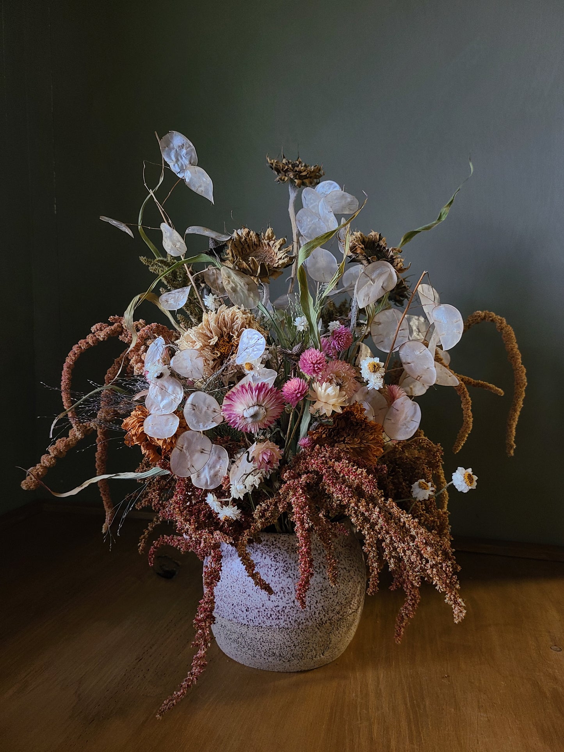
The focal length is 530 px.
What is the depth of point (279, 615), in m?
0.766
